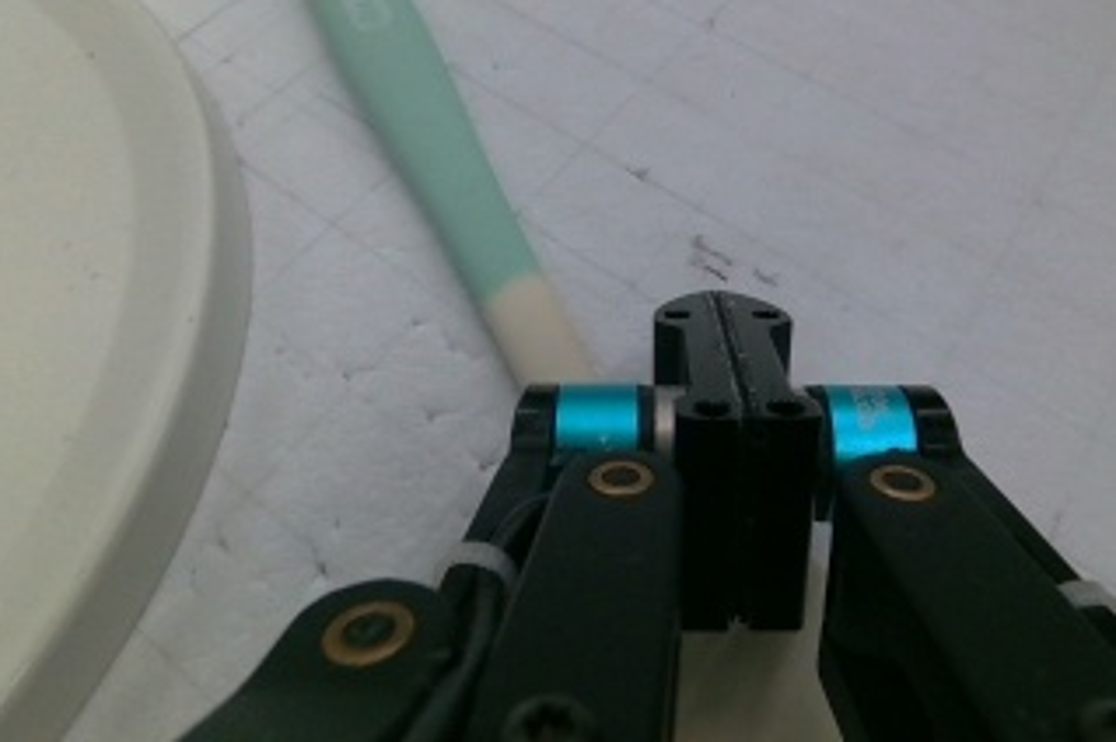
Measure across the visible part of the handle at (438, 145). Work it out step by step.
Actual size ≈ 1.5 cm
Endpoints: (394, 167), (473, 128)
Size in the image = √((473 − 394)² + (167 − 128)²) = 88 px
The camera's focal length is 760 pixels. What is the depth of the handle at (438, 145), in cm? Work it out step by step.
Distance from the camera = focal length × actual size ÷ size in the image = 760 × 1.5 ÷ 88 = 13.0 cm
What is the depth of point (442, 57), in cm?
14.6
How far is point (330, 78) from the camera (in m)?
0.14
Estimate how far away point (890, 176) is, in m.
0.14
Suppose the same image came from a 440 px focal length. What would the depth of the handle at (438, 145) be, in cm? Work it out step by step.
Distance from the camera = focal length × actual size ÷ size in the image = 440 × 1.5 ÷ 88 = 7.5 cm
